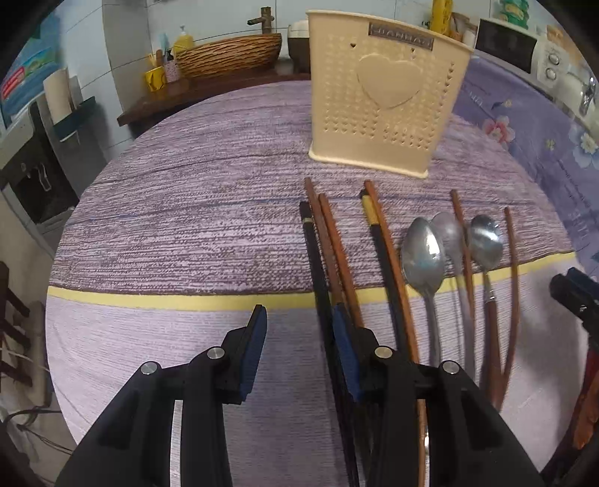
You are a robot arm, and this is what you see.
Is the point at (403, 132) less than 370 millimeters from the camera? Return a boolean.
True

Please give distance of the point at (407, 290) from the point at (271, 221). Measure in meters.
Around 0.112 meters, point to point.

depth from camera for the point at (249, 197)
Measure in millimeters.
It's 194 millimeters away.

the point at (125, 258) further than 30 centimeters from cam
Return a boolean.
False

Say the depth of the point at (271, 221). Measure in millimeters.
I'd estimate 176 millimeters.

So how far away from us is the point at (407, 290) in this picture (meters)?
The point at (407, 290) sits about 0.143 meters away.

